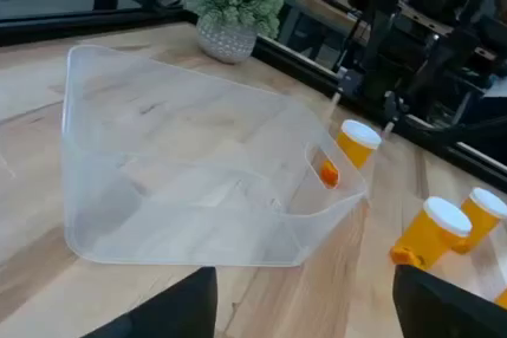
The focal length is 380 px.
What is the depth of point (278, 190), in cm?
38.1
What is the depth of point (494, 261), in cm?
46.1
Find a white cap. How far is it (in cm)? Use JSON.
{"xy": [443, 212], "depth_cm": 33.5}
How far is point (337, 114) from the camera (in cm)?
64.6
